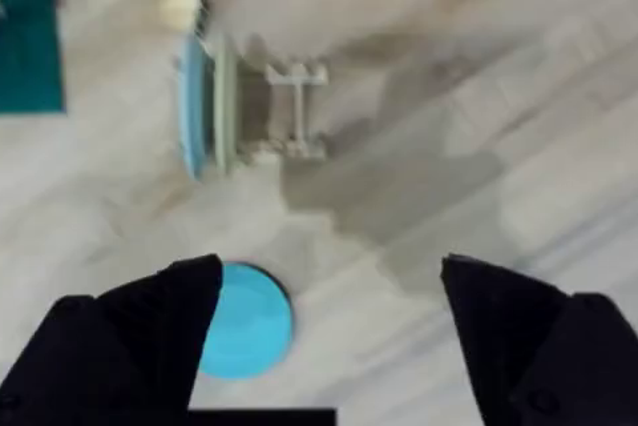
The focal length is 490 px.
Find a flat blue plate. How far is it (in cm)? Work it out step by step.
Pixel: (245, 320)
Edge pixels: (239, 378), (264, 271)
Size in pixels = sqrt((264 - 239)^2 + (378 - 271)^2) = 110 px
Actual size: about 11.1 cm
Distance = focal length * actual size / size in pixels = 490 * 11.1 / 110 = 49.4 cm
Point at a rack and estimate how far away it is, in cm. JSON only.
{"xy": [289, 112], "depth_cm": 43.8}
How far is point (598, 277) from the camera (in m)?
0.450
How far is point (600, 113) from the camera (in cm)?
42.8
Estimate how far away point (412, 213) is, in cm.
44.8
